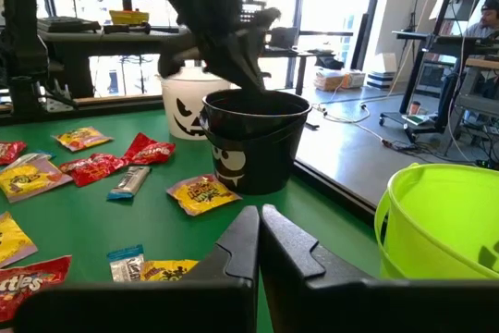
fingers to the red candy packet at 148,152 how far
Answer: 41 centimeters away.
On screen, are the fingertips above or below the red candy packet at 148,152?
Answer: The fingertips appear below the red candy packet at 148,152 in the 2D image.
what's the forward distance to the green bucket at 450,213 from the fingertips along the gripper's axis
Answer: Looks like 13 centimeters.
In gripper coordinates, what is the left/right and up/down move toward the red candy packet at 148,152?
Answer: It's 15 centimeters left and 9 centimeters down in the gripper's frame.
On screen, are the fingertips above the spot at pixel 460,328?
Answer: Yes.
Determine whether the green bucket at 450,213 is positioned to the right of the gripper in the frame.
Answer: yes
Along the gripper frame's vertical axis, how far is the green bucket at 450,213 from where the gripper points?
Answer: The up/down move of the end effector in its own frame that lines it up with the green bucket at 450,213 is 7 centimeters down.
